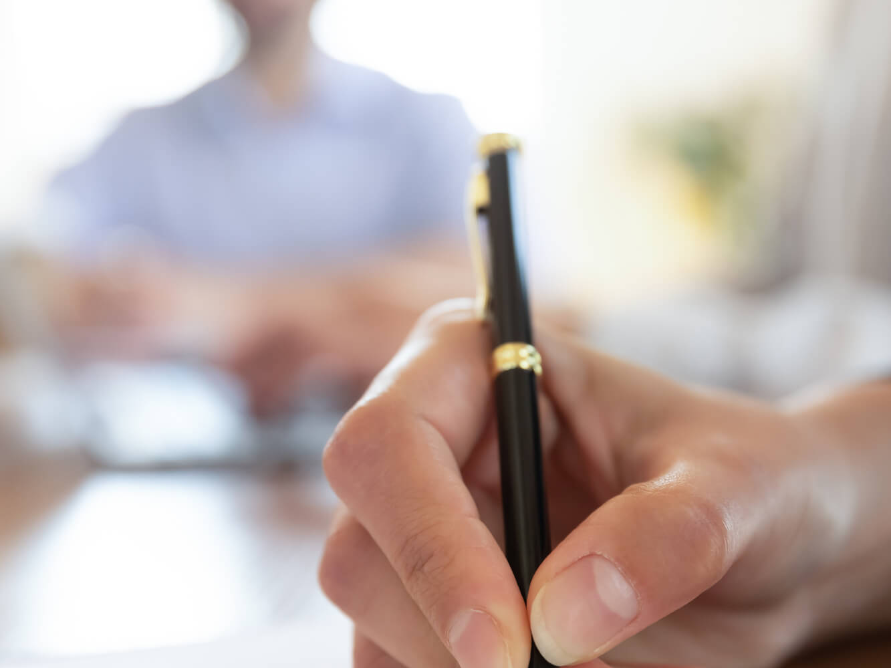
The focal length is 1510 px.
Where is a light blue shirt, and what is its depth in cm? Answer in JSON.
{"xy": [275, 173], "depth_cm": 129.2}
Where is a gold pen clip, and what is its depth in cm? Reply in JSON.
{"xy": [477, 239], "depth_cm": 35.2}
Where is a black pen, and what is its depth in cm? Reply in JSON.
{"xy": [514, 424], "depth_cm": 29.8}
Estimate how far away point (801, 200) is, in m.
1.024
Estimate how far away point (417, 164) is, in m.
1.308
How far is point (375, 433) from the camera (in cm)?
28.8
